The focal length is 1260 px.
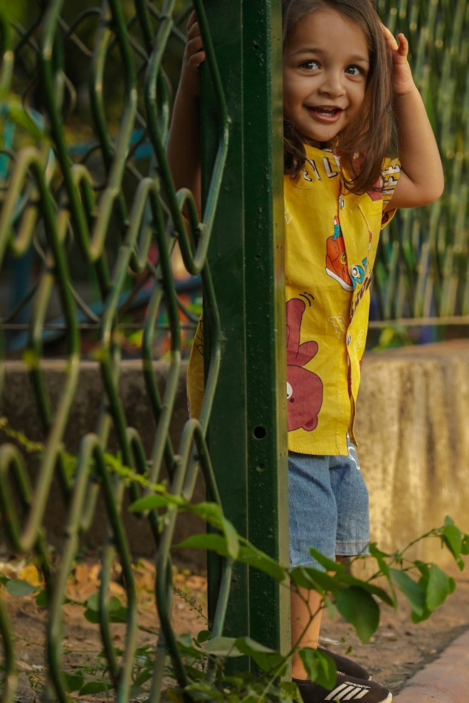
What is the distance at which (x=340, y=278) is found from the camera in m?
2.42

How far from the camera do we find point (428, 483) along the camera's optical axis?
3.95 metres

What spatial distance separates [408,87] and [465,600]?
1.70m

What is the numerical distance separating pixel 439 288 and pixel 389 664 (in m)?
2.12

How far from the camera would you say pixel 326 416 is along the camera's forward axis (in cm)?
238

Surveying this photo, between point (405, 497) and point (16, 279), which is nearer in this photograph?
point (405, 497)

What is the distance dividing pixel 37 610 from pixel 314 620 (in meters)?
1.10

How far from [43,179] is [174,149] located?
2.65ft

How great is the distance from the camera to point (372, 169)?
8.00 feet

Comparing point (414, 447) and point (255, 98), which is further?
point (414, 447)

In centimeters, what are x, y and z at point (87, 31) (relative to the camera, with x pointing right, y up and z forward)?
(-122, 266, 1053)

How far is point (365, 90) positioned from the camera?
244 cm

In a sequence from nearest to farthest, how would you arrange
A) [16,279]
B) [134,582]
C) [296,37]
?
[134,582], [296,37], [16,279]

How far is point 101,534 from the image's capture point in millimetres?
3650

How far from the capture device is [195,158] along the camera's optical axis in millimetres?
2201

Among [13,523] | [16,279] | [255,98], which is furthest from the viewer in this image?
[16,279]

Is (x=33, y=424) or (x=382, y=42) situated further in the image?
(x=33, y=424)

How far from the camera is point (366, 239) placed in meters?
2.48

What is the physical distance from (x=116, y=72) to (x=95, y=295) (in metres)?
5.33

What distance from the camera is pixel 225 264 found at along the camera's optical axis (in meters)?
1.99

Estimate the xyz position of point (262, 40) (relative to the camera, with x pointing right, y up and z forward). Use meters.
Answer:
(0.05, 0.49, 1.99)

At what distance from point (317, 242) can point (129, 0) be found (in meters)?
6.56

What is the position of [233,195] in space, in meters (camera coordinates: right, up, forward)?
(0.00, 0.25, 2.00)
